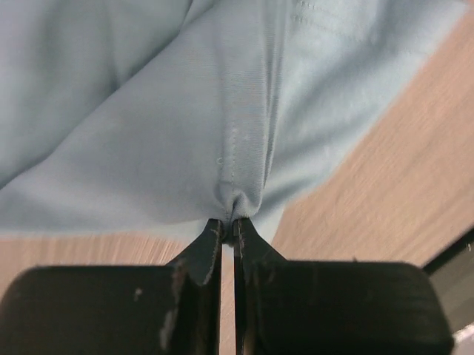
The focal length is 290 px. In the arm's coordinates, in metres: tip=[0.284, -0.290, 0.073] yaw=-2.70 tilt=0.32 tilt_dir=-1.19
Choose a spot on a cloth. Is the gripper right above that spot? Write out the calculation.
Cloth: at (164, 116)
Spot straight below the gripper: (231, 207)
Offset right in the picture ≈ -0.036 m
Offset up in the picture ≈ 0.039 m
Picture right, in the arm's axes = (cos(yaw), sin(yaw)) = (cos(-2.70), sin(-2.70)) = (-0.904, -0.427)
Picture up, in the arm's axes = (-sin(yaw), cos(yaw)) = (0.427, -0.904)
Move = offset right · picture right + offset up · picture up = -0.036 · (-0.904, -0.427) + 0.039 · (0.427, -0.904) = (0.049, -0.020) m
Goal = tip + move = (0.284, -0.290) + (0.049, -0.020) = (0.333, -0.310) m
Distance to move = √(0.049² + (-0.020)²) = 0.053 m
Lined up (within 0.02 m)? 0.053 ≥ 0.02, so no
